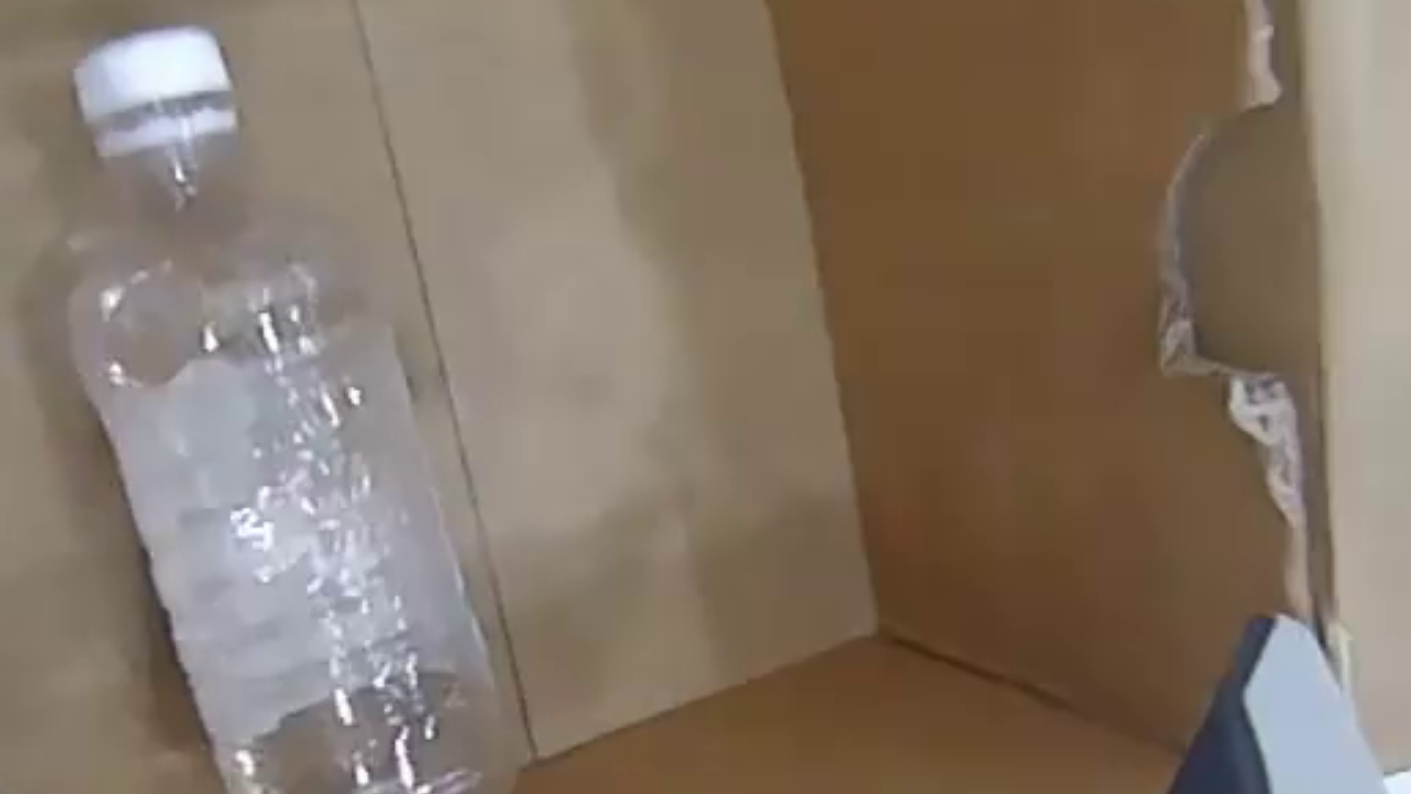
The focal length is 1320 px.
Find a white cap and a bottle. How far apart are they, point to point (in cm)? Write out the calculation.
White cap: pixel (157, 83), depth ~ 25.4 cm
Bottle: pixel (242, 375), depth ~ 28.7 cm
Gap in the image plane ~ 5.3 cm
Depth gap = 28.7 - 25.4 = 3.3 cm
Straight-line distance = sqrt(gap in the image plane**2 + depth gap**2) = sqrt(5.3**2 + 3.3**2) = 6.2 cm
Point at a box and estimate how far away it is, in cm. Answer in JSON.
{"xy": [1022, 94], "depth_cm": 28.3}
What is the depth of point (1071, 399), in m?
0.301
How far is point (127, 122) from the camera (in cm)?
25.8
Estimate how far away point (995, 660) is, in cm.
35.5
